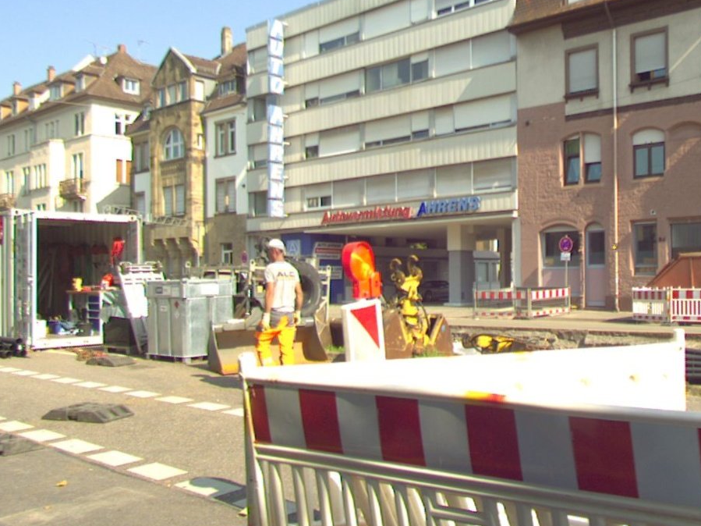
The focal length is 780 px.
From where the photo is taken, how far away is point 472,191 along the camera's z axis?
114 feet

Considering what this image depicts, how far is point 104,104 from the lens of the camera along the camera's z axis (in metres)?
62.7

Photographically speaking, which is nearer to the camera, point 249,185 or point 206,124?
point 249,185

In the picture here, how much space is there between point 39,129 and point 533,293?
176 feet

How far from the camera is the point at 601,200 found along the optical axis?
30.1 metres

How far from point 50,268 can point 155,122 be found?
35774mm

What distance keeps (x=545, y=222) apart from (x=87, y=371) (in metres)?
23.2

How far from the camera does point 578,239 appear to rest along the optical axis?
34.5m

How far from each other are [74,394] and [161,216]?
44.0m

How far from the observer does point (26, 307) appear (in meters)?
14.3

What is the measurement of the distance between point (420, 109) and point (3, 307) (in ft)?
82.2

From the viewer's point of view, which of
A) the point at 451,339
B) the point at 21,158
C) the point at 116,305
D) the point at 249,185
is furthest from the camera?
the point at 21,158

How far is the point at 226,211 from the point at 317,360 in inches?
1498

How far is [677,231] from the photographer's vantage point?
92.0 ft

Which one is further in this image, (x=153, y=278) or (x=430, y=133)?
(x=430, y=133)

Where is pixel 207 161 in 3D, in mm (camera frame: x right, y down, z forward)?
(-8929, -6219, 50651)

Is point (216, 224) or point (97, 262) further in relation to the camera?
point (216, 224)

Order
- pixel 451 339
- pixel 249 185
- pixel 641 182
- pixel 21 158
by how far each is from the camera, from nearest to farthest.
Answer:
pixel 451 339 → pixel 641 182 → pixel 249 185 → pixel 21 158

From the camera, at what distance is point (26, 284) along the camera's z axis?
47.5 feet

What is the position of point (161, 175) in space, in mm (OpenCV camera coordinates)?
(-12339, -5615, 53127)

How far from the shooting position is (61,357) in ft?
49.5

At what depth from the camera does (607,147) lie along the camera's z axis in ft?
97.8

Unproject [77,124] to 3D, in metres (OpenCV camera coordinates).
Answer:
(-21.33, -10.70, 64.39)
